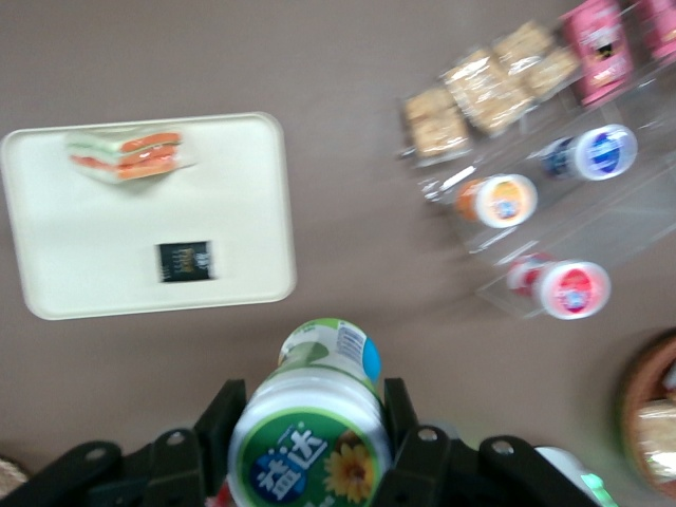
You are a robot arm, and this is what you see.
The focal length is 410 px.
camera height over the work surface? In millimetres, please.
589
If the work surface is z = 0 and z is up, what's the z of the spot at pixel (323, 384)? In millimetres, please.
466
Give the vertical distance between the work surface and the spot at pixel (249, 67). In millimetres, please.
0
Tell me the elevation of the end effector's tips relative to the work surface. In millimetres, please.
442
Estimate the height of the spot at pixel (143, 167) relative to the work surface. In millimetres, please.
57
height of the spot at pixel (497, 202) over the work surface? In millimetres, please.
172
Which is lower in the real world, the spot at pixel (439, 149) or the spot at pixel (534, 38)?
spot at pixel (534, 38)
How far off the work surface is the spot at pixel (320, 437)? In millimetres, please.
473
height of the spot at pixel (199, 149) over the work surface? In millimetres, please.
0
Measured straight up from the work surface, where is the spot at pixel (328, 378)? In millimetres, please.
463
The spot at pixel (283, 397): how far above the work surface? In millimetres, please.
470
